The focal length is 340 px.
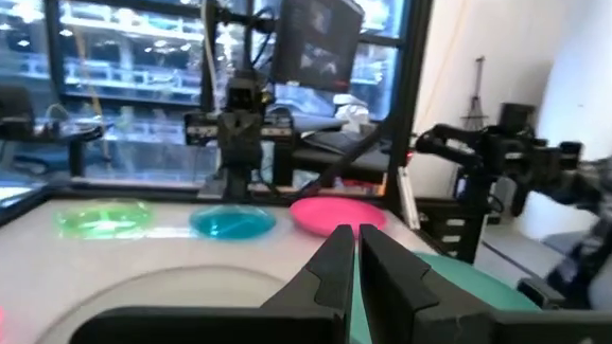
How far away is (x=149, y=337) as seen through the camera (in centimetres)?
3.6

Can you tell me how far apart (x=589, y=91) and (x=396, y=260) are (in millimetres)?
3297

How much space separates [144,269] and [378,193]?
1.902ft

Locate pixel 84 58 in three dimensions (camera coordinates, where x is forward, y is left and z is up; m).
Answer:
(2.871, 1.801, 0.923)

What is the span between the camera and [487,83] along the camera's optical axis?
121.79 inches

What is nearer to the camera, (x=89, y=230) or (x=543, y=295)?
(x=543, y=295)

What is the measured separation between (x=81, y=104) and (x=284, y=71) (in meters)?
2.62

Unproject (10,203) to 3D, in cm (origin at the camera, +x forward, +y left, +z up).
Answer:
(60.3, 50.5, -5.5)

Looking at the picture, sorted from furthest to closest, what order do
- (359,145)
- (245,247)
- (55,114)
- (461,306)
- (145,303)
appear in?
1. (55,114)
2. (359,145)
3. (245,247)
4. (145,303)
5. (461,306)

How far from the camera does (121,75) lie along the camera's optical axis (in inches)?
115.81

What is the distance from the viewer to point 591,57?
8.231 feet

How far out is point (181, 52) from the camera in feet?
9.85

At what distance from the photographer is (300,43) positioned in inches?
43.64

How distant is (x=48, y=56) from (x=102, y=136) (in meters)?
1.15

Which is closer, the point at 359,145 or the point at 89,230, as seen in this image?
the point at 89,230

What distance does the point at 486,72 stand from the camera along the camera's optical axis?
3.08 metres

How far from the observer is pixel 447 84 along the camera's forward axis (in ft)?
10.29

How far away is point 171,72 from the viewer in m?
3.01

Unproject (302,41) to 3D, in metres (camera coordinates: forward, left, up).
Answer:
(1.110, 0.009, 0.418)

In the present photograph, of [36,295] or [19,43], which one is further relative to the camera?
[19,43]

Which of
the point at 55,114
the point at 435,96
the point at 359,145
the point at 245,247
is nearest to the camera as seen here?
the point at 245,247

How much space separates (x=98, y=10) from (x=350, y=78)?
8.088 ft

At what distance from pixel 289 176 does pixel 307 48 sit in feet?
1.41
